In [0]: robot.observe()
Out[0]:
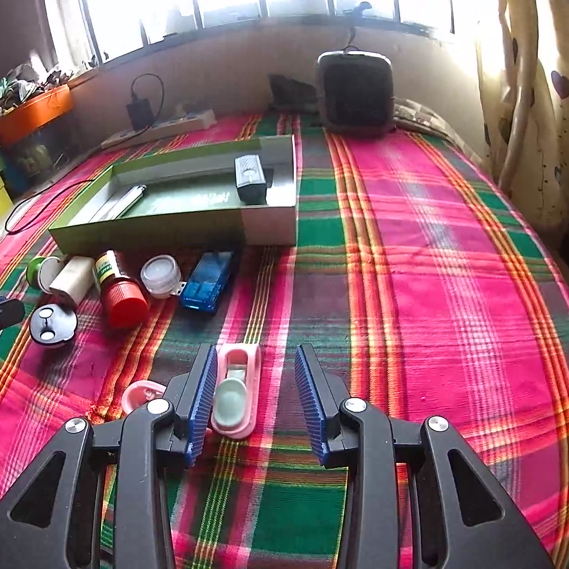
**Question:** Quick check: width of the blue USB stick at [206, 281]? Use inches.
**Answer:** 1.0 inches

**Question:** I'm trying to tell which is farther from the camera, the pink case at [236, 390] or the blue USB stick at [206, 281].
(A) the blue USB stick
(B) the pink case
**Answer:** A

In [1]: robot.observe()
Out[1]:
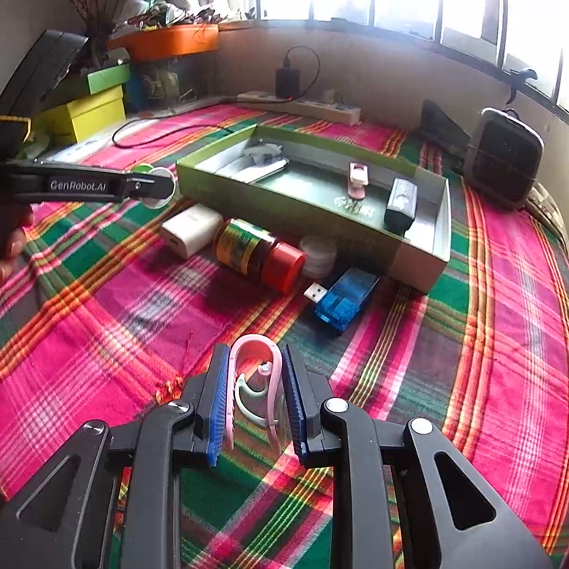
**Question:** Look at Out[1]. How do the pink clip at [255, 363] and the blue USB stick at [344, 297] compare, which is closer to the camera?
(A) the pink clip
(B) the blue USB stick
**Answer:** A

